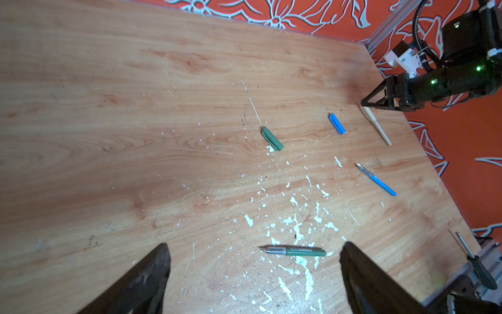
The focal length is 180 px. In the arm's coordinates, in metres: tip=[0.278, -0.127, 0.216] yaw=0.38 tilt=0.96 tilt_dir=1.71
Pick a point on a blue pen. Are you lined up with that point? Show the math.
Blue pen: at (363, 169)
Spot straight below the gripper: (209, 247)
Gap right in the image ≈ 0.353 m
Gap up in the image ≈ 0.155 m
Image right, in the arm's axes = (cos(yaw), sin(yaw)) = (cos(0.38), sin(0.38)) = (0.929, 0.371)
Image up, in the arm's axes = (-sin(yaw), cos(yaw)) = (-0.371, 0.929)
Move = gap right × image right + gap up × image up = 0.353 × (0.929, 0.371) + 0.155 × (-0.371, 0.929) = (0.270, 0.275) m
New position = tip + move = (0.278, -0.127) + (0.270, 0.275) = (0.548, 0.148) m
Length of the move = √(0.270² + 0.275²) = 0.385 m
Lined up (within 0.02 m)? 0.385 ≥ 0.02, so no
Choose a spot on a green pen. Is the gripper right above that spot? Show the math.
Green pen: at (272, 250)
Spot straight below the gripper: (209, 247)
Gap right in the image ≈ 0.102 m
Gap up in the image ≈ -0.005 m
Image right, in the arm's axes = (cos(yaw), sin(yaw)) = (cos(0.38), sin(0.38)) = (0.929, 0.371)
Image up, in the arm's axes = (-sin(yaw), cos(yaw)) = (-0.371, 0.929)
Move = gap right × image right + gap up × image up = 0.102 × (0.929, 0.371) + (-0.005) × (-0.371, 0.929) = (0.097, 0.033) m
New position = tip + move = (0.278, -0.127) + (0.097, 0.033) = (0.375, -0.094) m
Length of the move = √(0.097² + 0.033²) = 0.102 m
Lined up (within 0.02 m)? 0.102 ≥ 0.02, so no
